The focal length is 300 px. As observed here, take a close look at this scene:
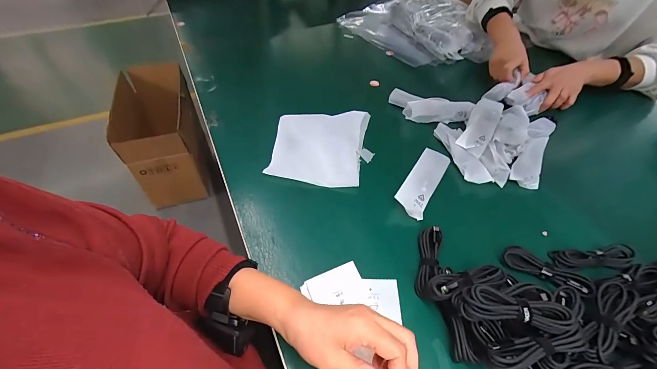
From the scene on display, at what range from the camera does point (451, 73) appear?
0.785 m

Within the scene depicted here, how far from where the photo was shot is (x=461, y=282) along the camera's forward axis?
37.1 centimetres

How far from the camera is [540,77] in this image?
0.659 meters

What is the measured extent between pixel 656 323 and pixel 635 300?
0.039 meters

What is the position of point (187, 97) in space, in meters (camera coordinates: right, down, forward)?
(-0.836, -0.514, 1.783)

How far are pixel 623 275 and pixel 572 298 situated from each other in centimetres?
11.7

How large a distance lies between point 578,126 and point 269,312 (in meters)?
0.865

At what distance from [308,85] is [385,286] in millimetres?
1011

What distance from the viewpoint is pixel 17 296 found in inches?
6.32

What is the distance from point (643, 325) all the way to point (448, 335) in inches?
9.00

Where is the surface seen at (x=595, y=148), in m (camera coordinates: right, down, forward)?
(0.721, -0.099, 0.815)

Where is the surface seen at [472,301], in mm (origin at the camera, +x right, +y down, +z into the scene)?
(156, 127, 326)

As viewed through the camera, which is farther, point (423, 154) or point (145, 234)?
point (423, 154)

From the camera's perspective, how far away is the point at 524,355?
304 millimetres

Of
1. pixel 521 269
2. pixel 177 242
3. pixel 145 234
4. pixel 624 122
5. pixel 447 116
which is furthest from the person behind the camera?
pixel 624 122

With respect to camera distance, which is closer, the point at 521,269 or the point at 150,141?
the point at 521,269

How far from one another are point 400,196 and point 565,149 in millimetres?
633

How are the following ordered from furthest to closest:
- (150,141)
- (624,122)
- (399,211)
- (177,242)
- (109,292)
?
(150,141)
(624,122)
(399,211)
(177,242)
(109,292)

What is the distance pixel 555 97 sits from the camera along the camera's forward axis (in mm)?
642

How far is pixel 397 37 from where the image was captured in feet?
3.021

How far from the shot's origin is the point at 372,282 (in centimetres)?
39.2

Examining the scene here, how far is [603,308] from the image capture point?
0.367 metres

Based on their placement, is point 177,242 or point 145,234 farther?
point 177,242
